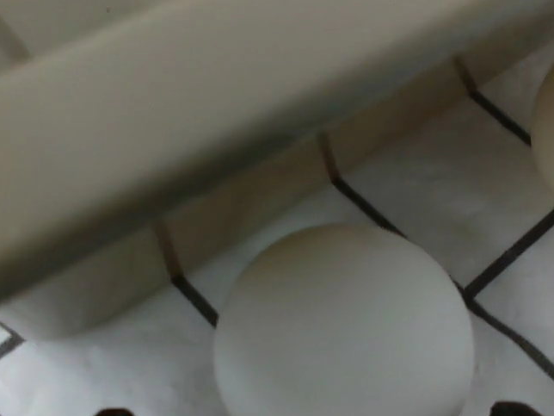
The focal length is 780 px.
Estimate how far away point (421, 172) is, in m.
0.16
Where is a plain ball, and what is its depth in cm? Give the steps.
Location: (342, 334)
Opposite edges: (225, 305), (462, 403)
Size in pixels = sqrt((462 - 225)^2 + (403 - 305)^2) = 256 px
Actual size: about 3.8 cm
Distance = focal length * actual size / size in pixels = 780 * 3.8 / 256 = 11.6 cm
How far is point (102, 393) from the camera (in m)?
0.14
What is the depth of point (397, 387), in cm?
11.0
